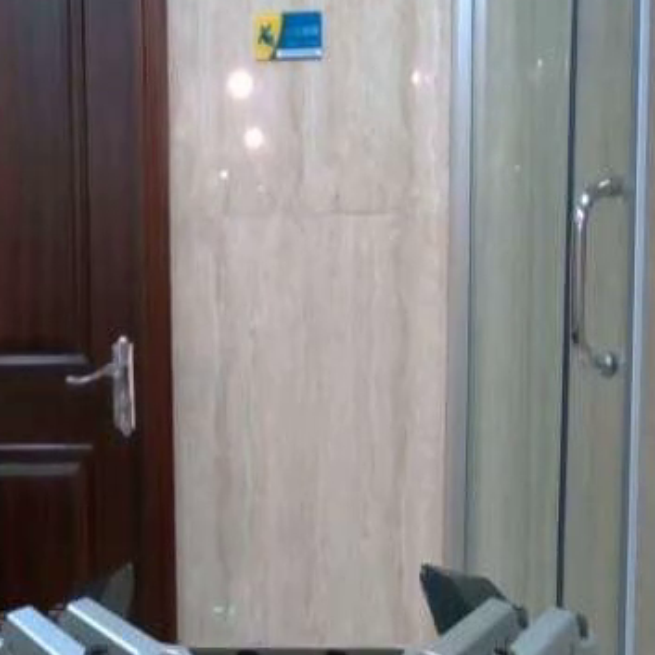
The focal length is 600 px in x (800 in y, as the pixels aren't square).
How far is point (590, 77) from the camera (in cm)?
68.0
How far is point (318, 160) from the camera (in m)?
1.090
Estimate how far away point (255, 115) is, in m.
1.089
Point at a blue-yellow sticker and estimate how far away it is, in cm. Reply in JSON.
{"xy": [284, 34], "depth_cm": 107.9}
